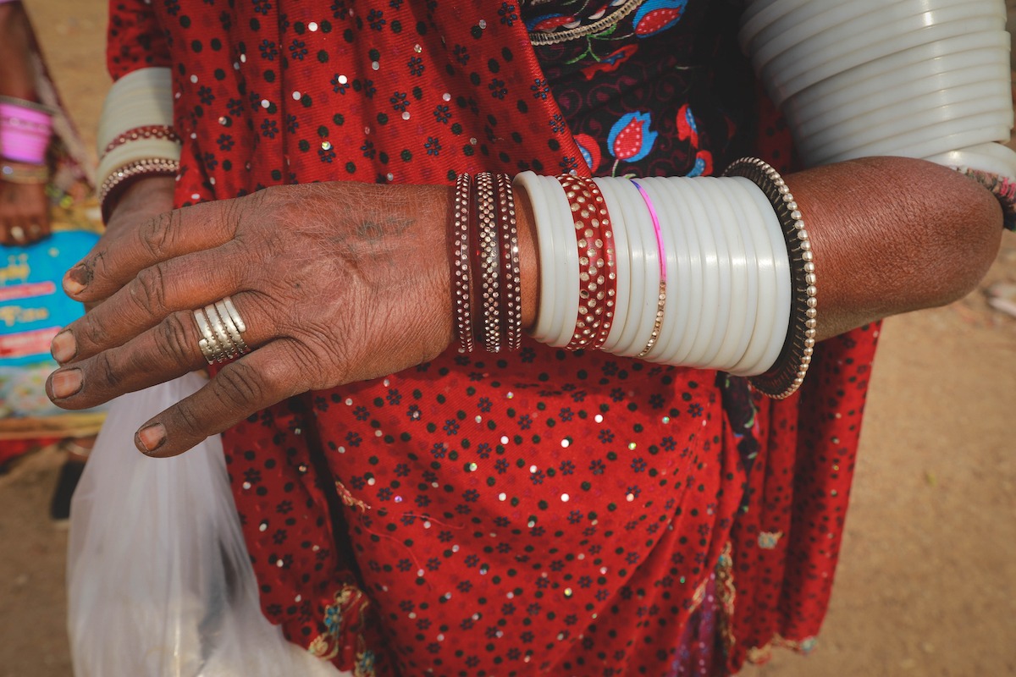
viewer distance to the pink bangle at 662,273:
26.8 cm
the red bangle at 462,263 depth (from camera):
26.1 cm
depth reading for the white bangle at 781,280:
27.3 cm
